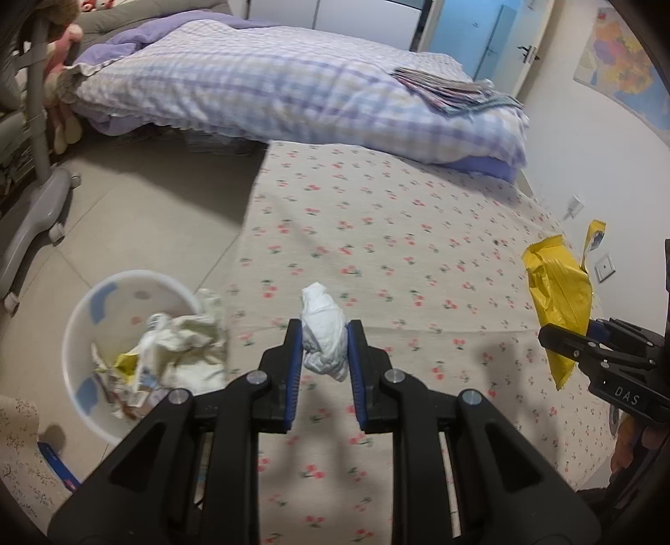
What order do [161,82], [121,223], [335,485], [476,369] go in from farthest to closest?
[121,223] → [161,82] → [476,369] → [335,485]

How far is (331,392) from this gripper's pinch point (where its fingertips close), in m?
0.09

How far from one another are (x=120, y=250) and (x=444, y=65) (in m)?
1.76

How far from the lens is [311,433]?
16.7 cm

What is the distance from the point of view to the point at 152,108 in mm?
508

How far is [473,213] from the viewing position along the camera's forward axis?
36.0 cm

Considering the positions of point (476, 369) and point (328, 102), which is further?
point (328, 102)

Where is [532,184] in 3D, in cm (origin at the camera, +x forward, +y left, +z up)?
(116.2, -128.9, 49.5)

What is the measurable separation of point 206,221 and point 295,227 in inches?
19.38

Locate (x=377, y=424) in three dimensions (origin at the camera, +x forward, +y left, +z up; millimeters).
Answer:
(62, -15, -46)

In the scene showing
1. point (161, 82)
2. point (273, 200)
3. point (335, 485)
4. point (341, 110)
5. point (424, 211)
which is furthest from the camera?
point (161, 82)

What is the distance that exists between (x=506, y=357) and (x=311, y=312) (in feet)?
0.82

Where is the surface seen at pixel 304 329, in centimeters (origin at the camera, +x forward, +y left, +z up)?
(11.8, 1.0, -3.0)

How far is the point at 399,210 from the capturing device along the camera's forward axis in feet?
1.07

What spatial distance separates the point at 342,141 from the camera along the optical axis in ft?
1.42

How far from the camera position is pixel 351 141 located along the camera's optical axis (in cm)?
42.5

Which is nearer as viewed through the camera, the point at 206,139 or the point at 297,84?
the point at 297,84

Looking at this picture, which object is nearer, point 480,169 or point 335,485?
point 335,485

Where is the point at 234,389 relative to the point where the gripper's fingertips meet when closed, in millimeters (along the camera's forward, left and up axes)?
(-64, 26, -2)

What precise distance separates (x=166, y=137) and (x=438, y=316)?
1173 mm

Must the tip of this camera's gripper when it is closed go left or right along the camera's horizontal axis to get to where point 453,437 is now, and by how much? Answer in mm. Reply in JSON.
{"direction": "right", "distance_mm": 38}

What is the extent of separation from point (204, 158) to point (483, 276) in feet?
3.05

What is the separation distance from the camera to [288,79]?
0.42 m

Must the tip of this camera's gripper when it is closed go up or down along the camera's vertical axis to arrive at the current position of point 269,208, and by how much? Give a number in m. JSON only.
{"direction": "up", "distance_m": 0.101}

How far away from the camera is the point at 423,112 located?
14.07 inches

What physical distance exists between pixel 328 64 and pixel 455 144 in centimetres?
29.6

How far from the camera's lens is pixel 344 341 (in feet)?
0.37
